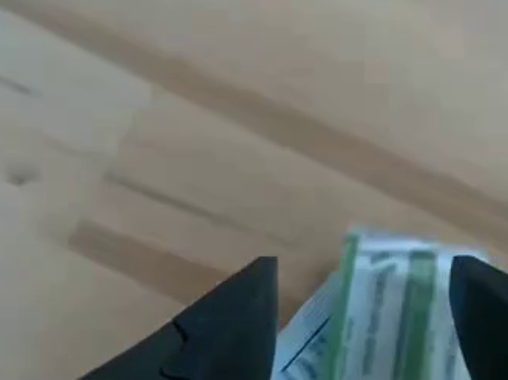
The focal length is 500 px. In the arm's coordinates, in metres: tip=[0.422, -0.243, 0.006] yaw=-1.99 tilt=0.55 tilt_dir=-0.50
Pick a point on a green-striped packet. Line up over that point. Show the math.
Green-striped packet: pixel (391, 351)
Going straight down, the gripper lands at: (365, 275)
Gap right in the image ≈ 0.006 m
Gap up in the image ≈ -0.018 m
Image right, in the arm's axes = (cos(yaw), sin(yaw)) = (cos(-1.99), sin(-1.99)) = (-0.407, -0.913)
Image up, in the arm's axes = (-sin(yaw), cos(yaw)) = (0.913, -0.407)
Move = gap right × image right + gap up × image up = 0.006 × (-0.407, -0.913) + (-0.018) × (0.913, -0.407) = (-0.019, 0.002) m
New position = tip + move = (0.422, -0.243) + (-0.019, 0.002) = (0.403, -0.241) m
Distance to move = √((-0.019)² + 0.002²) = 0.019 m
Lined up before the move (within 0.02 m)? 0.019 < 0.02, so yes
